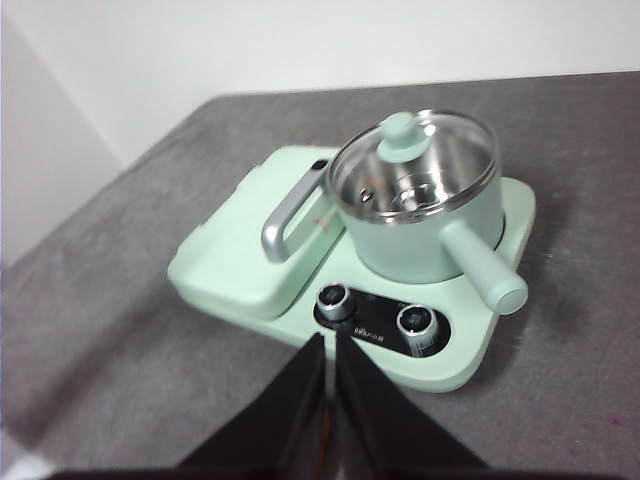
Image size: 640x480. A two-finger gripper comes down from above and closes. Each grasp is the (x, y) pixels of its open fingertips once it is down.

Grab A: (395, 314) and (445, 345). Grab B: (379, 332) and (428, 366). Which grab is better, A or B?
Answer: A

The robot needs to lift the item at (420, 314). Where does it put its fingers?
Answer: [[391, 340], [445, 314]]

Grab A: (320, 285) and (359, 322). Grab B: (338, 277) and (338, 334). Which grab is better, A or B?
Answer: A

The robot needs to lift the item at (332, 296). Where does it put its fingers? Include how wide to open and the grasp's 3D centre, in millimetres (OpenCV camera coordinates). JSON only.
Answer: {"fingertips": [[328, 277], [354, 330]], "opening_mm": 75, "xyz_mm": [12, 62, 436]}

